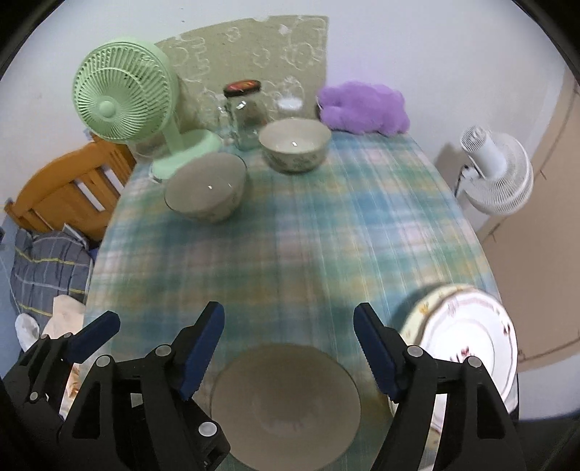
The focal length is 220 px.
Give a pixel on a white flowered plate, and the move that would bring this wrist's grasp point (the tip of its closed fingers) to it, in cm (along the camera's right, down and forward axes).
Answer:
[467,344], offset (22.4, 8.5, 6.3)

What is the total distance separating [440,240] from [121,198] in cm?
63.9

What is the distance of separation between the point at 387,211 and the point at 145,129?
431 millimetres

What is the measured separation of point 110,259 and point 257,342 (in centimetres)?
31.0

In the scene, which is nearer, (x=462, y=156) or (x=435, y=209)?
(x=435, y=209)

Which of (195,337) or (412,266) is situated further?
(412,266)

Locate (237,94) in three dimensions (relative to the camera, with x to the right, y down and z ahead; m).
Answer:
(-0.090, -0.274, 0.321)

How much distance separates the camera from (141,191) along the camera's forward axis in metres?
0.399

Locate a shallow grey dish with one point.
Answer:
(286, 402)

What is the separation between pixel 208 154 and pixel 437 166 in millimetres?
777

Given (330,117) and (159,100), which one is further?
(330,117)

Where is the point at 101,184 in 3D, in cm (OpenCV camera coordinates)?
(-62.2, -20.9, 52.6)

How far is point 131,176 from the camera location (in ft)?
1.426

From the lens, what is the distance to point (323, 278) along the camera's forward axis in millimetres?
283

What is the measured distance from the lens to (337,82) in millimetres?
422

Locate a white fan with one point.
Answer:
[496,170]

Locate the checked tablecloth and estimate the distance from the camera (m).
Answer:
(290, 236), 0.319 m

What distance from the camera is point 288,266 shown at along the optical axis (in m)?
0.294

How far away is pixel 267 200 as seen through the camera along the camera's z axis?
1.169 ft

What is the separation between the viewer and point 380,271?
0.283 m

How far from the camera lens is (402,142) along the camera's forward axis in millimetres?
443
